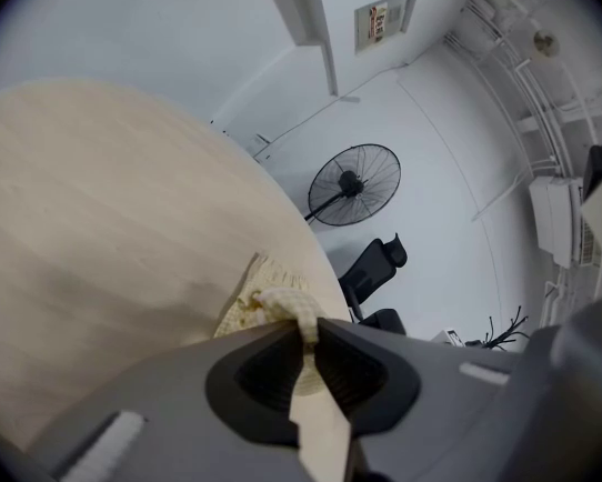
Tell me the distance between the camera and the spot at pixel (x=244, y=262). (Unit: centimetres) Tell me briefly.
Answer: 28 centimeters.
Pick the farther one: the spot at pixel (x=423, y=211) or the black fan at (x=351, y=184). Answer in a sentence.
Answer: The spot at pixel (x=423, y=211) is more distant.
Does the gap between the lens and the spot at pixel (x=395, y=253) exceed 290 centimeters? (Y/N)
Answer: N
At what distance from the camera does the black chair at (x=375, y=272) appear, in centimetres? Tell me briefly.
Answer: Looks like 126 centimeters.
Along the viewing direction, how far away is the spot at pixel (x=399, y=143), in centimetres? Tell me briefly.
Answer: 129 centimeters from the camera.
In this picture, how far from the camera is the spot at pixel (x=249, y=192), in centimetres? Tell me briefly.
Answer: 44 centimeters, roughly.
